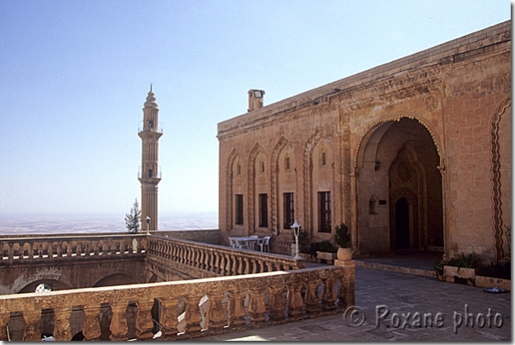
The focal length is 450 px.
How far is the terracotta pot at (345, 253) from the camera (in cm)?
704.3
